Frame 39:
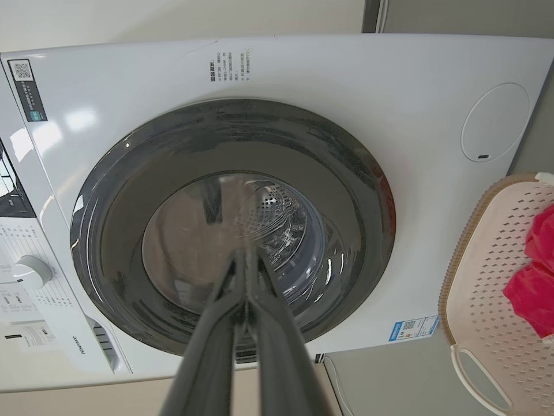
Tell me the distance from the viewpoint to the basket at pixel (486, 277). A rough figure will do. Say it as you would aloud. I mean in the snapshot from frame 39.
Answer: Forty-seven centimetres
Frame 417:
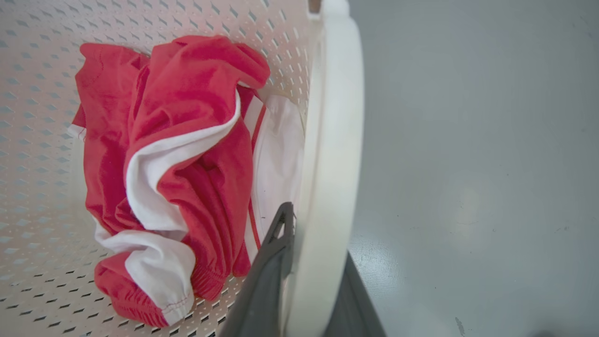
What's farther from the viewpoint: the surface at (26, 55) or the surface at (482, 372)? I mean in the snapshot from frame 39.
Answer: The surface at (482, 372)
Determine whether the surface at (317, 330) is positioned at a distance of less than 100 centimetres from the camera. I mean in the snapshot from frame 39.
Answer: Yes
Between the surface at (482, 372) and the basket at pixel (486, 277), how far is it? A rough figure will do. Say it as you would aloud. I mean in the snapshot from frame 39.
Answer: Fourteen centimetres
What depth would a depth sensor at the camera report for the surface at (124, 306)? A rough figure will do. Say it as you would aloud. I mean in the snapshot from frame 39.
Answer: Forty-four centimetres
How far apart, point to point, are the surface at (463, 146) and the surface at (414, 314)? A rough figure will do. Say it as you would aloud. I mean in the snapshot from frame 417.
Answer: Twenty-five centimetres
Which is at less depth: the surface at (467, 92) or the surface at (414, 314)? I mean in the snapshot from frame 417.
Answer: The surface at (414, 314)
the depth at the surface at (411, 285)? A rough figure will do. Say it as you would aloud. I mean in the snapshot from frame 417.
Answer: Thirty centimetres
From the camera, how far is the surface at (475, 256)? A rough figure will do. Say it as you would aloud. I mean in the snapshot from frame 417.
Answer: Thirty-one centimetres
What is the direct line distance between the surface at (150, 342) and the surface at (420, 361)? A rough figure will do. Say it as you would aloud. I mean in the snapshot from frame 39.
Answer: Seventy-two centimetres
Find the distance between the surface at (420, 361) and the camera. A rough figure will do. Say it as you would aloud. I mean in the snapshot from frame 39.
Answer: Eighty-one centimetres
